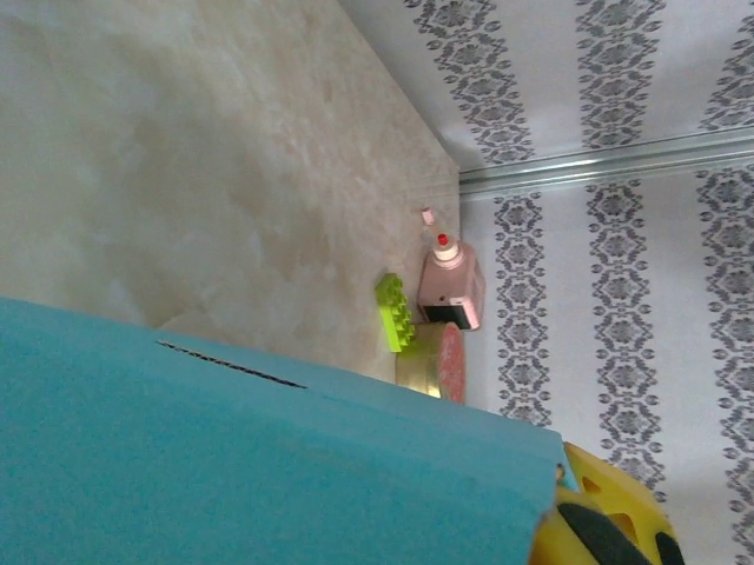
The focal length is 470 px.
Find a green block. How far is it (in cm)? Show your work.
Position in the image: (395, 312)
Edges: (385, 275), (404, 349)
Span in the image = √((404 − 385)² + (349 − 275)²) = 76 px
True span ≈ 6.9 cm
Depth = focal length × true span / span in the image = 470 × 6.9 / 76 = 42.7 cm
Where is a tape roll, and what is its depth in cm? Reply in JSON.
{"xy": [438, 365], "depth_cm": 41.2}
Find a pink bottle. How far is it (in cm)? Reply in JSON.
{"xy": [450, 288], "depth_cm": 46.8}
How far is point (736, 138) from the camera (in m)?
0.582
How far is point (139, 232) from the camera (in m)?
0.186
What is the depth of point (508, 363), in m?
0.679
